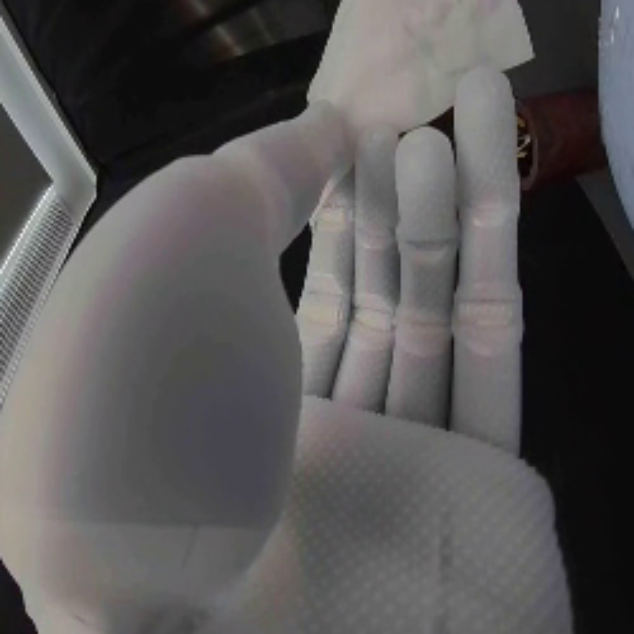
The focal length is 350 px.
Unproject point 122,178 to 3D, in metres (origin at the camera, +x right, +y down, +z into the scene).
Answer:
(-0.901, -0.497, 1.367)

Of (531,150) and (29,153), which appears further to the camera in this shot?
(29,153)

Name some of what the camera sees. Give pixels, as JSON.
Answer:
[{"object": "mask", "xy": [417, 29]}]

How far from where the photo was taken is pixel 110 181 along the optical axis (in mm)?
1400

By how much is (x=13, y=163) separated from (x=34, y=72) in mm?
364

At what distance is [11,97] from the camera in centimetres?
88.8

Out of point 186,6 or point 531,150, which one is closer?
point 531,150

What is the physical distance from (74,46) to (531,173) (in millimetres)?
1529

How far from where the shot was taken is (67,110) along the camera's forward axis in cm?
115.7

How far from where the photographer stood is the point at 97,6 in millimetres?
849

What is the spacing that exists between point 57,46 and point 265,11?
90.1 cm

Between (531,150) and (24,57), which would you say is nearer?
(531,150)

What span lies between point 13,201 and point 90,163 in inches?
17.83

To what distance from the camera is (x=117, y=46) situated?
97.0 centimetres

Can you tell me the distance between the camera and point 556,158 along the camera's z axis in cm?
30.2

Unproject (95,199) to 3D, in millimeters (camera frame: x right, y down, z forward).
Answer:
(-1071, -429, 1386)

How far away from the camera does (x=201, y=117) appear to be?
121.7 cm

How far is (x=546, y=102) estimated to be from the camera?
0.30 metres
